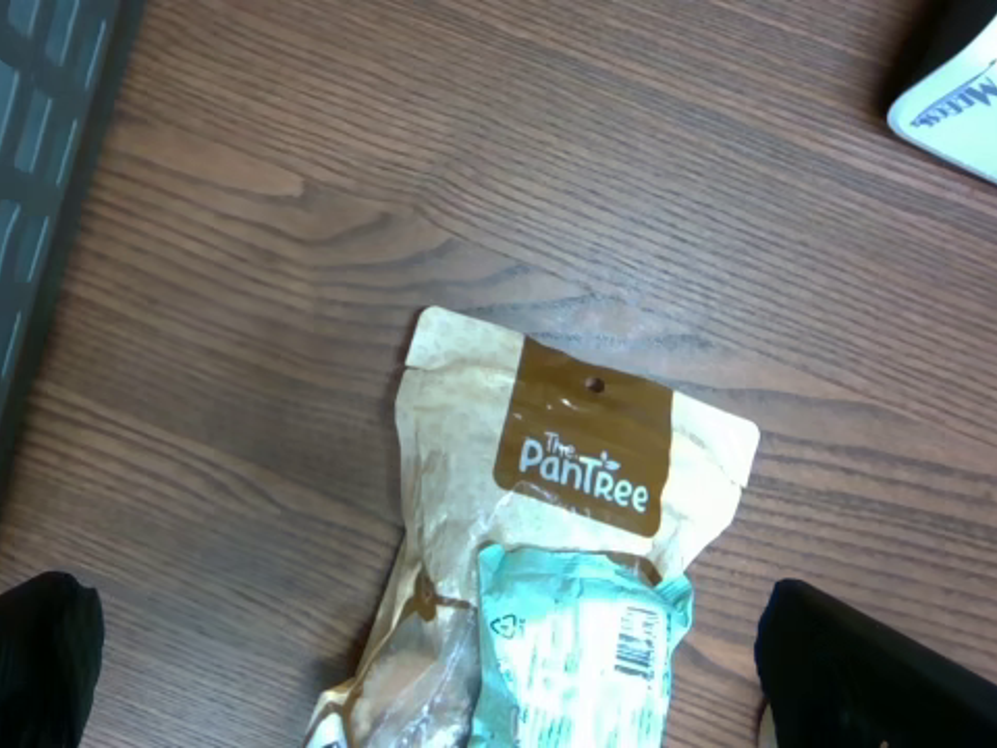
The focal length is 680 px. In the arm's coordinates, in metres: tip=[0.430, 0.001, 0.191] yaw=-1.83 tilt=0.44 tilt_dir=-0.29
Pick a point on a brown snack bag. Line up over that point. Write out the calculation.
Brown snack bag: at (563, 458)
Where the gripper would land: (407, 456)
Offset right in the image ≈ 0.060 m
Offset up in the image ≈ 0.000 m
Image right, in the arm's axes = (cos(yaw), sin(yaw)) = (cos(-1.83), sin(-1.83)) = (-0.256, -0.967)
Image up, in the arm's axes = (-sin(yaw), cos(yaw)) = (0.967, -0.256)
Move = offset right · image right + offset up · image up = 0.060 · (-0.256, -0.967) + 0.000 · (0.967, -0.256) = (-0.015, -0.058) m
Goal = tip + move = (0.430, 0.001) + (-0.015, -0.058) = (0.415, -0.057) m
Distance to move = √((-0.015)² + (-0.058)²) = 0.060 m
Already lined up (within 0.02 m)? 0.060 ≥ 0.02, so no
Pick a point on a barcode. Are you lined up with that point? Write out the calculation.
Barcode: at (636, 643)
Where the gripper would land: (407, 456)
Offset right in the image ≈ 0.081 m
Offset up in the image ≈ -0.061 m
Image right, in the arm's axes = (cos(yaw), sin(yaw)) = (cos(-1.83), sin(-1.83)) = (-0.256, -0.967)
Image up, in the arm's axes = (-sin(yaw), cos(yaw)) = (0.967, -0.256)
Move = offset right · image right + offset up · image up = 0.081 · (-0.256, -0.967) + (-0.061) · (0.967, -0.256) = (-0.080, -0.063) m
Goal = tip + move = (0.430, 0.001) + (-0.080, -0.063) = (0.350, -0.062) m
Distance to move = √((-0.080)² + (-0.063)²) = 0.102 m
Lined up (within 0.02 m)? 0.102 ≥ 0.02, so no
